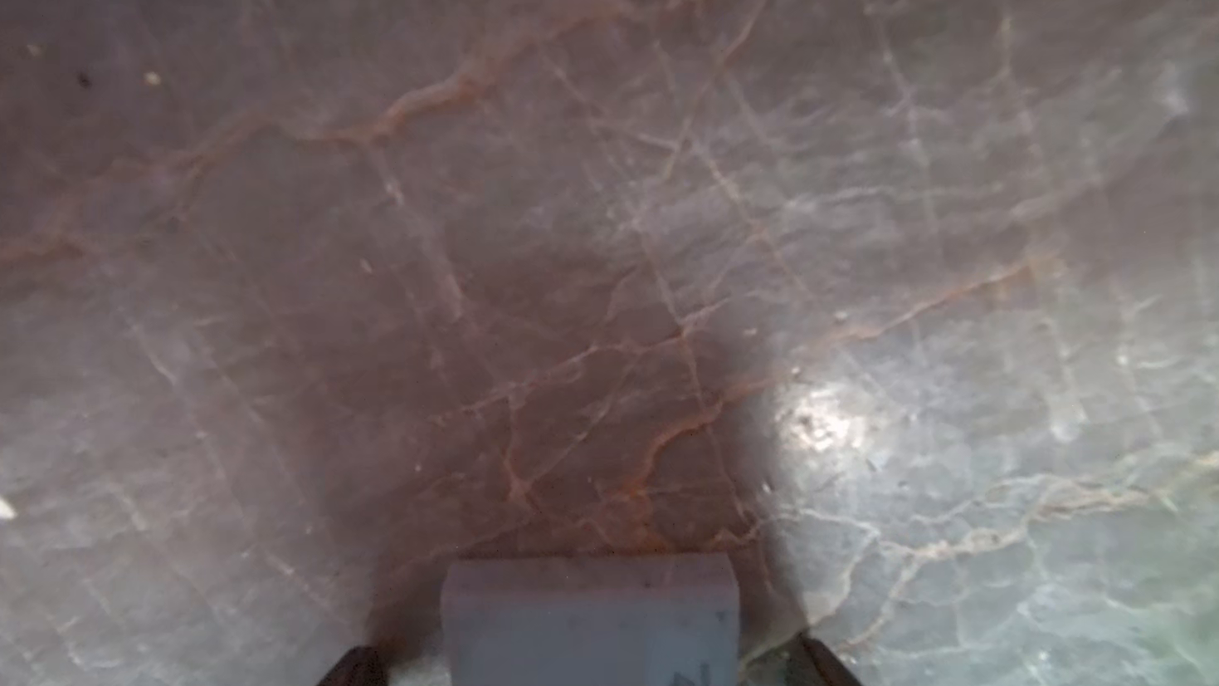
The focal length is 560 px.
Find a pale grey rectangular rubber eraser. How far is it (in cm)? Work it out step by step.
Location: (582, 644)
Opposite edges: (445, 647), (738, 639)
Size in pixels = sqrt((738 - 445)^2 + (647 - 639)^2) = 293 px
True size: about 4.4 cm
Depth = focal length * true size / size in pixels = 560 * 4.4 / 293 = 8.4 cm
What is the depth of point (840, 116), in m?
0.072
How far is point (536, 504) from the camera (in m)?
0.089
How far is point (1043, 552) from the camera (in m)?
0.090
